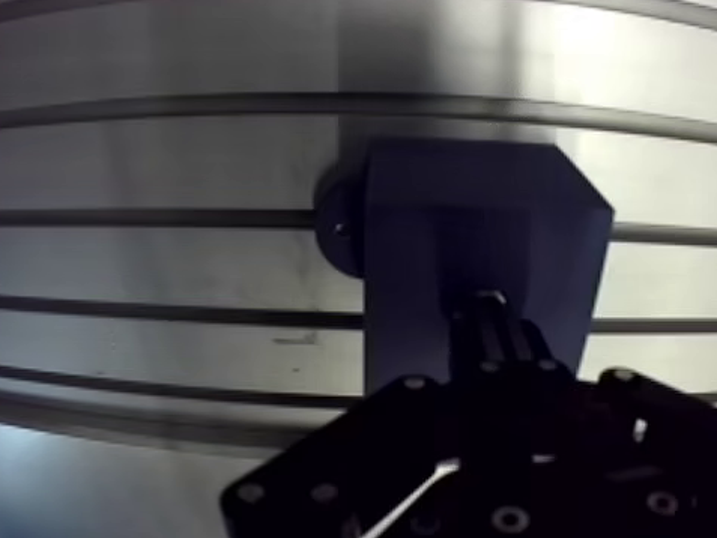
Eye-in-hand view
Q: How far back from the lens is the point at (230, 307)? (in centimeters)
A: Close to 26.5 cm.
Q: Report the point-to-point distance between the point at (253, 352) and the dark blue fixture block at (484, 223). (in centimeters)
A: Best guess: 15.2 cm.
Q: What distance is the point at (253, 352) from the camera at? (in centimeters)
A: 27.7 cm from the camera.
Q: Tell me: the table at (131, 178) or the dark blue fixture block at (484, 223), which is nearer the camera?
A: Looks like the dark blue fixture block.
Q: is the point at (21, 341) closer than 17 cm to the camera
Reply YES or NO.
A: NO
Q: For this image, determine the depth of the point at (370, 154). (in centimeters)
A: About 20.7 cm.
